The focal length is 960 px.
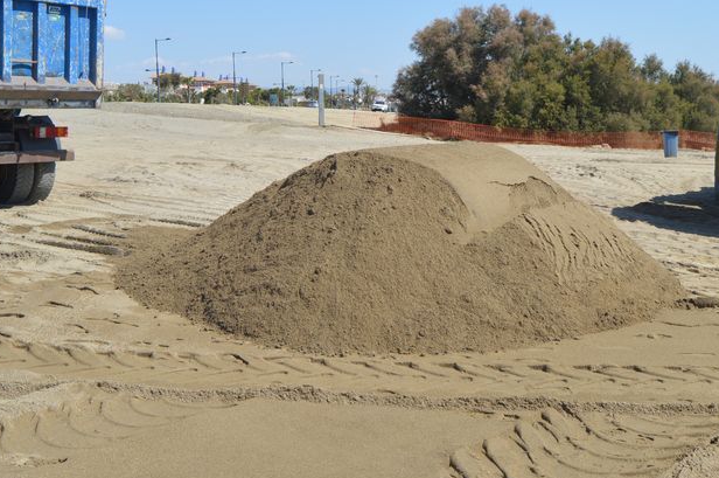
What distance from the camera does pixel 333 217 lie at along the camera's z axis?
7.09 metres

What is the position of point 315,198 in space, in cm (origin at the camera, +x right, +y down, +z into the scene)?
(-34, -32, 743)

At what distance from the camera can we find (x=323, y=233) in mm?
6953

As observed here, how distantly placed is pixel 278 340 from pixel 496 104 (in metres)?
27.3

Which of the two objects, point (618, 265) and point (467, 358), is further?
point (618, 265)

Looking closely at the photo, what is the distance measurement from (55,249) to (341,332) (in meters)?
4.13

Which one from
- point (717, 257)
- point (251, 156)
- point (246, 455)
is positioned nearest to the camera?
point (246, 455)

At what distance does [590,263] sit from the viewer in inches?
281

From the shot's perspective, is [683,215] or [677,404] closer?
[677,404]

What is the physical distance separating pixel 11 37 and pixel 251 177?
202 inches

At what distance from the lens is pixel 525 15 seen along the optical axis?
37449 mm

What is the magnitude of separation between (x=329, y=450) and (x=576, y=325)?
2613mm

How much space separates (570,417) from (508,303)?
1648mm

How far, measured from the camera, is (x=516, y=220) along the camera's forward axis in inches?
279

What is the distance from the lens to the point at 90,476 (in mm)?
4154

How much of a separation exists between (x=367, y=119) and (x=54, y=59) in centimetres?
2176

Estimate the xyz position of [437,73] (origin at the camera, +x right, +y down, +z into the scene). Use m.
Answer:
(2.99, -6.37, 36.83)

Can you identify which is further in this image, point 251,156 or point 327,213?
point 251,156

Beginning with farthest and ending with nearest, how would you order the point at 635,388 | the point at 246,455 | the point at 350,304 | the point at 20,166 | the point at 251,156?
1. the point at 251,156
2. the point at 20,166
3. the point at 350,304
4. the point at 635,388
5. the point at 246,455

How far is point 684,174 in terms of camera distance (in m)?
17.8

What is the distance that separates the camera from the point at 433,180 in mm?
7225

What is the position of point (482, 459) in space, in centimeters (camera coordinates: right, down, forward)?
(56, 100, 437)

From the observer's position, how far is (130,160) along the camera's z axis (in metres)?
16.1
